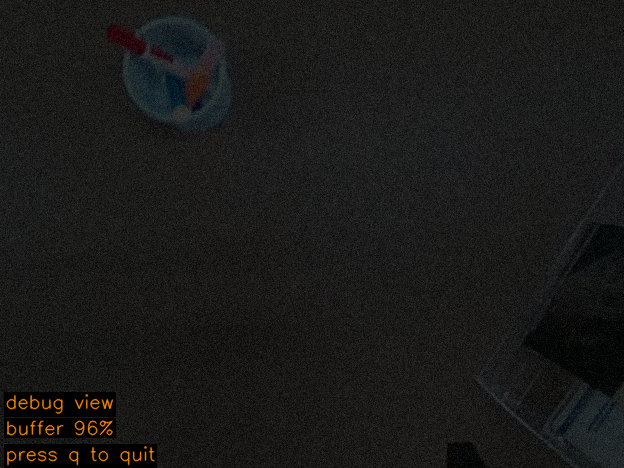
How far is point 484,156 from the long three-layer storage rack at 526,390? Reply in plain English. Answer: Estimated: 28.1 centimeters.
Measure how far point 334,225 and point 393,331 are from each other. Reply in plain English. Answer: Close to 13.9 centimeters.
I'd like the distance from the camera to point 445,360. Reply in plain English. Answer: 59.2 centimeters or so.
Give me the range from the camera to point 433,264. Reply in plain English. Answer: That's 58.4 centimeters.
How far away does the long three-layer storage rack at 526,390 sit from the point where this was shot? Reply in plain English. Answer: Close to 59.6 centimeters.
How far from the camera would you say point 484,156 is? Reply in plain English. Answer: 57.8 centimeters.
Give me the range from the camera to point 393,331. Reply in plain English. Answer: That's 58.8 centimeters.
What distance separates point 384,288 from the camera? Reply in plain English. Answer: It's 58.4 centimeters away.
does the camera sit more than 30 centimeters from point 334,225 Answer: yes
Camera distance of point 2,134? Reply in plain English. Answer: That's 56.3 centimeters.
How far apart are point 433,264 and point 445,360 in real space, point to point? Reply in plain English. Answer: approx 11.5 centimeters
